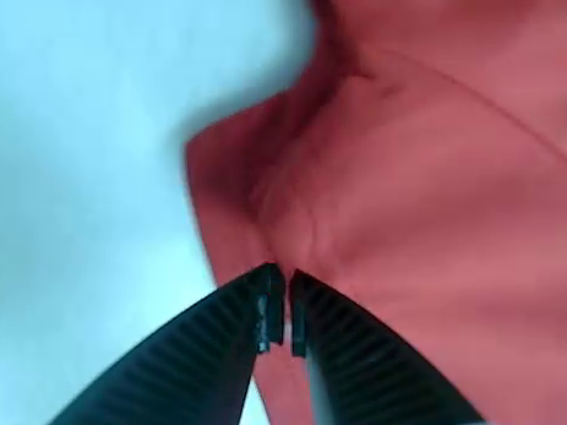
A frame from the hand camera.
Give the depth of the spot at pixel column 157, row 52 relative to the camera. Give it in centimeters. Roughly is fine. about 14 centimeters
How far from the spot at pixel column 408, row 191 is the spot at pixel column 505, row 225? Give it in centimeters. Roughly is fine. about 3 centimeters
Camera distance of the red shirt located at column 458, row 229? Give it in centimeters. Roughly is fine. about 15 centimeters
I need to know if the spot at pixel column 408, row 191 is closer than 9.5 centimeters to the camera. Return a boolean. false
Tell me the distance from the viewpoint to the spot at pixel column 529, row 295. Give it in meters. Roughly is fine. about 0.15 meters
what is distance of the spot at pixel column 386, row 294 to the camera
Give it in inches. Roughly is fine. about 6 inches
